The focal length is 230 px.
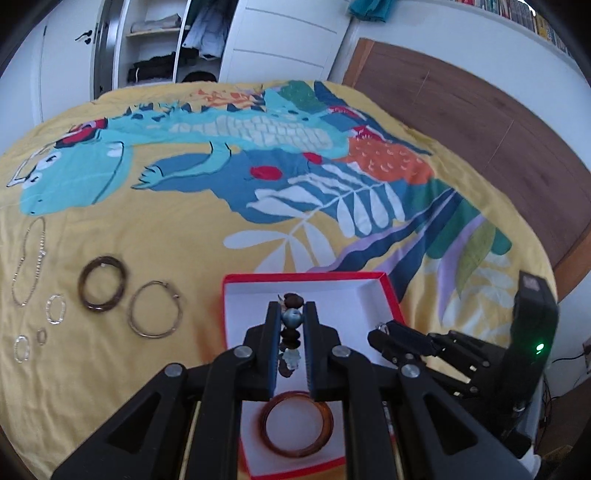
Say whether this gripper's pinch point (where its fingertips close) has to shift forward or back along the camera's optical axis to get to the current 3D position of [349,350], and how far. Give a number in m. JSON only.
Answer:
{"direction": "back", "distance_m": 0.053}

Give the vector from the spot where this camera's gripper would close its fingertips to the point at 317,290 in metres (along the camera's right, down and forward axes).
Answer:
(0.031, 0.017, 0.147)

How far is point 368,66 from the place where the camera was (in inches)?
36.49

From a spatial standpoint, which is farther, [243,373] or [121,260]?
[121,260]

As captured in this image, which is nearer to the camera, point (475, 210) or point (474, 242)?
point (474, 242)

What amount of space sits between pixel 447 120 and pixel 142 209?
41.05 inches

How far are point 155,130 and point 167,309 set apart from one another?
0.47 m

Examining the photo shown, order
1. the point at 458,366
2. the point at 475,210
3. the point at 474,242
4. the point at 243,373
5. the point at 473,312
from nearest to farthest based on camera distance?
the point at 243,373
the point at 458,366
the point at 473,312
the point at 474,242
the point at 475,210

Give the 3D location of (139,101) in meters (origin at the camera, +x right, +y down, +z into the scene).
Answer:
(-0.546, -0.523, 0.539)

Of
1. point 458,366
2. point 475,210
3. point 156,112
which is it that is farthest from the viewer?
point 156,112

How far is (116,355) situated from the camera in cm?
16.2

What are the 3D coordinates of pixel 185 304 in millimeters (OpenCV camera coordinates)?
(-117, 61, 223)

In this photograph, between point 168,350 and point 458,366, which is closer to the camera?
point 458,366

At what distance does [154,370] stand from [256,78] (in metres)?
1.52

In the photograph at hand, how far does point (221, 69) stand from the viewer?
0.98 metres

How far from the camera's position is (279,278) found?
0.796ft

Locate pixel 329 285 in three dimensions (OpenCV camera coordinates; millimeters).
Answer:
(45, 45, 274)

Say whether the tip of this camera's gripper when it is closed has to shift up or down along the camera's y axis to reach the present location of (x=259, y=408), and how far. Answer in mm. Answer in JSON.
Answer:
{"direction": "down", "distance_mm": 118}

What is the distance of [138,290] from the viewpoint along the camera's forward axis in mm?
215

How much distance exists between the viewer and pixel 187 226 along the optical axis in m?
0.28

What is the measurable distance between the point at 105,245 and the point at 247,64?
4.471 ft

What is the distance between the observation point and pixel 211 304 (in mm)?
232

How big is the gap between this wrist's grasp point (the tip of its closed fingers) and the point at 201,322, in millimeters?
135

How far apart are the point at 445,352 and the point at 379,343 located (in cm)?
6.4

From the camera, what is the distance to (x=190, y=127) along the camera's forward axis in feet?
1.55

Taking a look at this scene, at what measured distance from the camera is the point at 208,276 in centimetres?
25.1

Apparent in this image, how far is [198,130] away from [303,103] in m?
0.49
